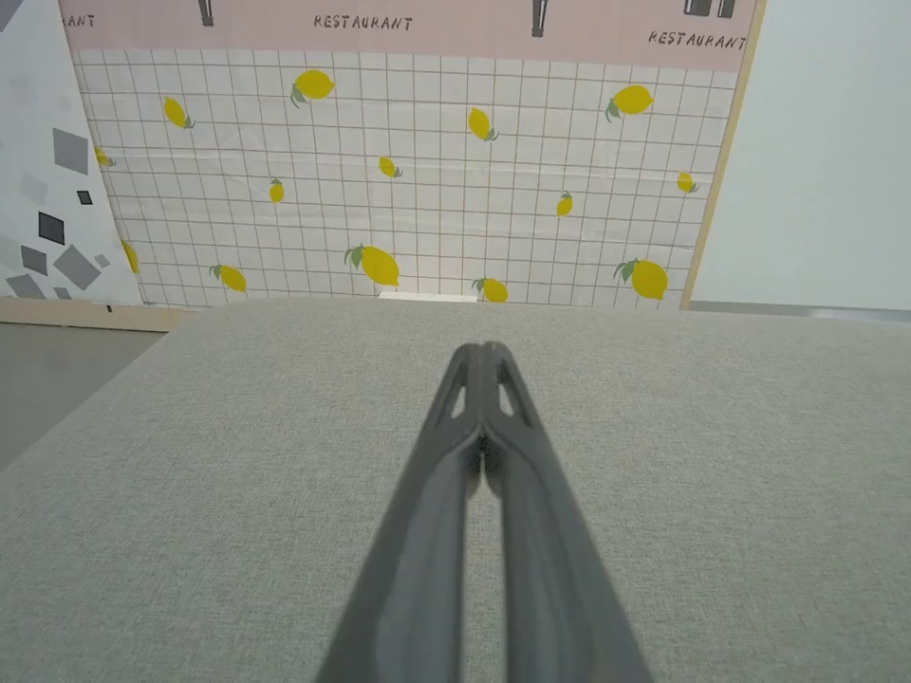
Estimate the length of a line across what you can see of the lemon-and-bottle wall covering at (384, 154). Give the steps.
Actual size ≈ 124.1 cm
Edge pixels: (98, 154), (718, 154)
Size in pixels = 718 - 98 = 620 px
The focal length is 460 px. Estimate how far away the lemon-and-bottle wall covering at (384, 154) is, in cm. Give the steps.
Distance from the camera = focal length * actual size / size in pixels = 460 * 124.1 / 620 = 92.1 cm
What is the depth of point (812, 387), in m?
0.36
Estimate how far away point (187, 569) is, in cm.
22.9
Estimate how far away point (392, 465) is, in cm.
28.4
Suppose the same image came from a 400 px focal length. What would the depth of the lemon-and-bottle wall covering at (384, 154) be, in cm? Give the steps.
Distance from the camera = focal length * actual size / size in pixels = 400 * 124.1 / 620 = 80.1 cm
